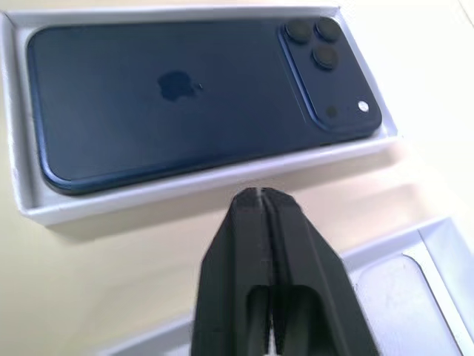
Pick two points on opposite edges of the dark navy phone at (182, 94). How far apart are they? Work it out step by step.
Real span ≈ 17.1 cm
Opposite edges: (34, 114), (361, 72)
Span in pixels = √((361 − 34)² + (114 − 72)²) = 330 px
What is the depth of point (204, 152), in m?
0.13
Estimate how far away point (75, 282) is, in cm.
11.4
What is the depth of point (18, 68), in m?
0.13
